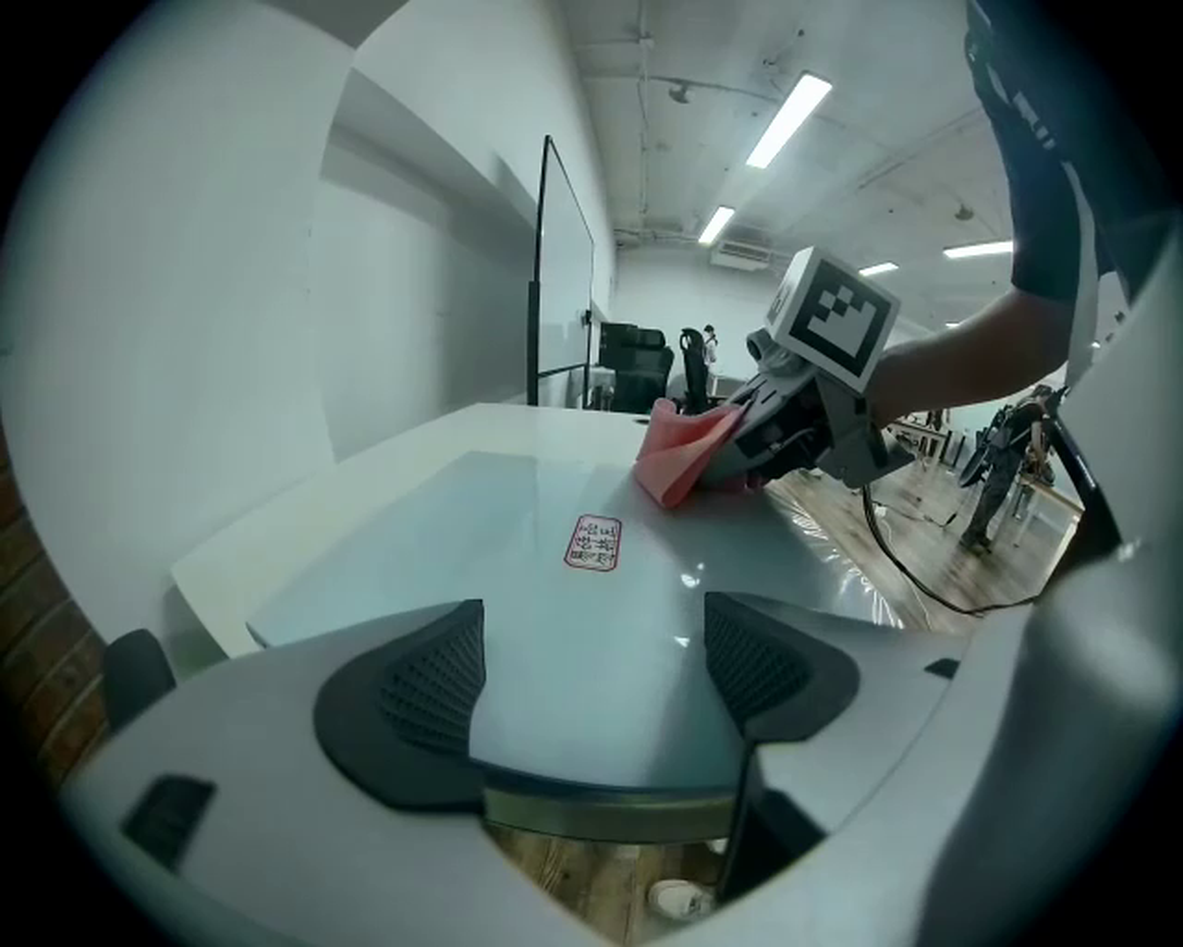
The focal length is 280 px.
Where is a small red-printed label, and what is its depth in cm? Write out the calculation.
Pixel: (592, 542)
Edges: (570, 539), (620, 546)
Span in pixels = sqrt((620 - 570)^2 + (546 - 539)^2) = 50 px
Actual span ≈ 3.0 cm
Depth = focal length * actual span / span in pixels = 280 * 3.0 / 50 = 16.8 cm
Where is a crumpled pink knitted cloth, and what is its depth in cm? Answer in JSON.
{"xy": [682, 450], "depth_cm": 19.4}
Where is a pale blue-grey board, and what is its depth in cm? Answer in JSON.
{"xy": [538, 557], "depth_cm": 14.7}
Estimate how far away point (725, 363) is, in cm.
483.5
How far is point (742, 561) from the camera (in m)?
0.15
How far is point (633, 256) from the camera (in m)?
4.28
